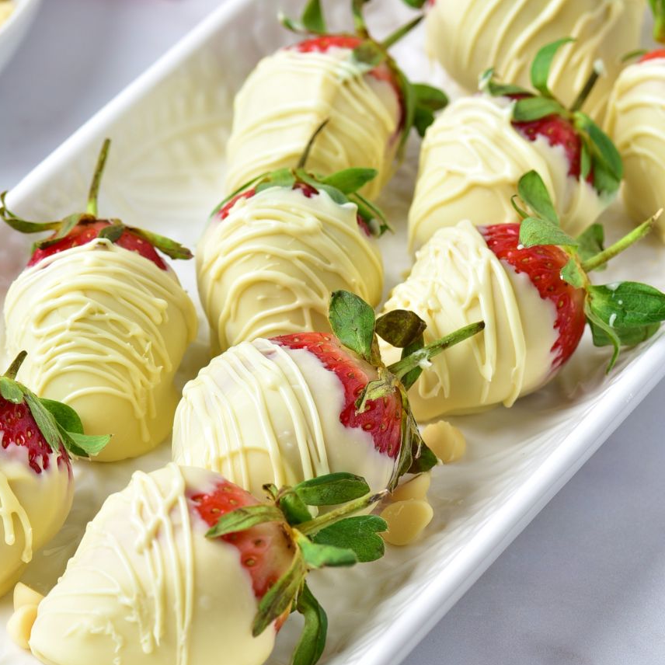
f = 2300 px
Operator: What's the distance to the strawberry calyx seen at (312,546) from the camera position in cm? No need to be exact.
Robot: 40 centimeters
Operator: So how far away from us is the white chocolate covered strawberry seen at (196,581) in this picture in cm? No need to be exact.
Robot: 40 centimeters
